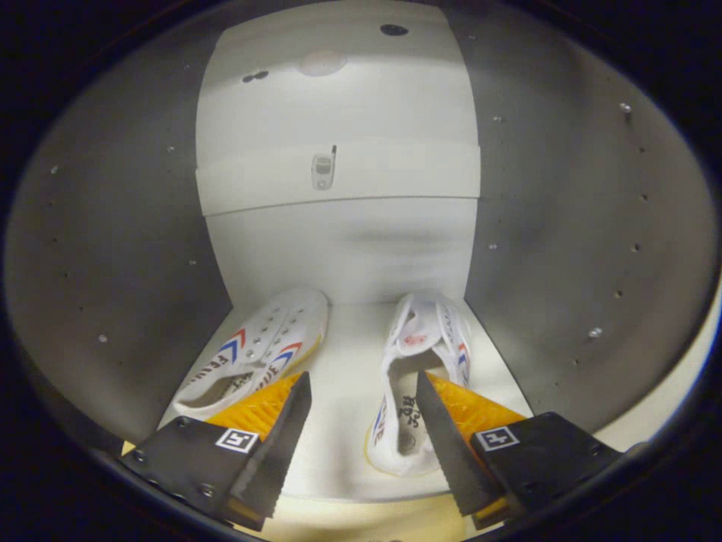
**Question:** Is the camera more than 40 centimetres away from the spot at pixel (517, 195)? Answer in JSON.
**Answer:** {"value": false}

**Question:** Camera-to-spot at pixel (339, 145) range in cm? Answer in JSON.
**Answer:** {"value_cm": 23.4}

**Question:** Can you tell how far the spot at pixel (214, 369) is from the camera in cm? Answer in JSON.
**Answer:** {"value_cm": 17.9}

